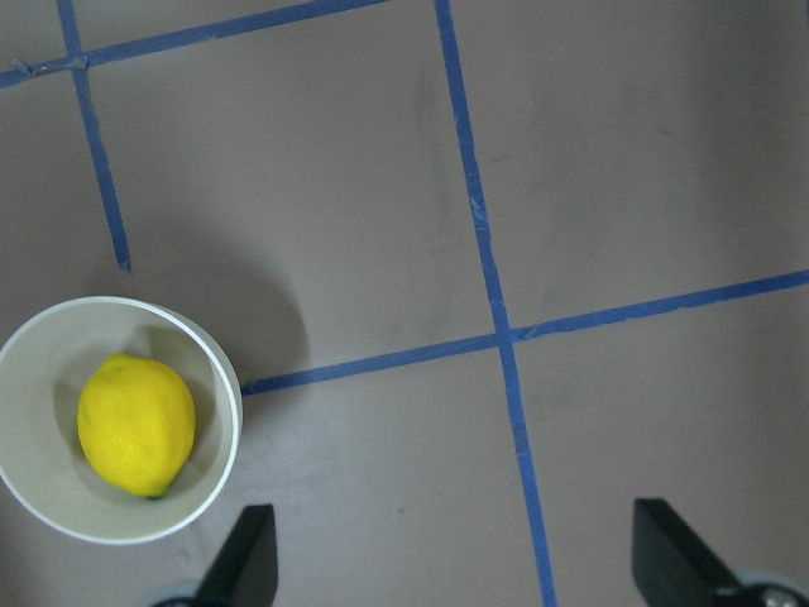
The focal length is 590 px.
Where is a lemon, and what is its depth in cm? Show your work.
Pixel: (137, 424)
Opposite edges: (106, 481), (167, 366)
Apparent span = √((167 - 106)² + (481 - 366)²) = 130 px
True span ≈ 8.0 cm
Distance = focal length × true span / apparent span = 590 × 8.0 / 130 = 36.3 cm
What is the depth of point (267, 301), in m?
0.406
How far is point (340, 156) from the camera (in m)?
0.393
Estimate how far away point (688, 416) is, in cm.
41.3
